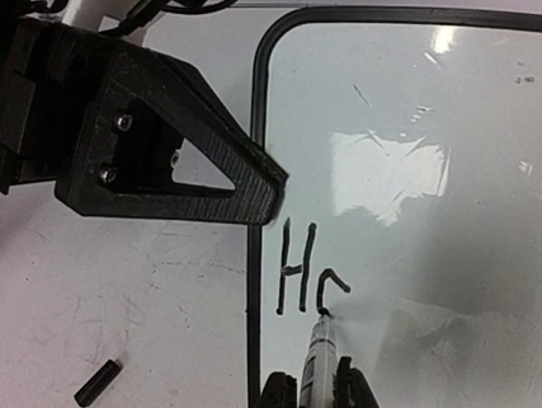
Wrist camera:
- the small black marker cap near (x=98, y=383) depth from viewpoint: 0.282m
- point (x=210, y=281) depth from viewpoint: 0.325m
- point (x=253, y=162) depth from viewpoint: 0.150m
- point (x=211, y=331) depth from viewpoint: 0.296m
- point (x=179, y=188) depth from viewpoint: 0.167m
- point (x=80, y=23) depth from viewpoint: 0.154m
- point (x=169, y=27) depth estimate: 0.684m
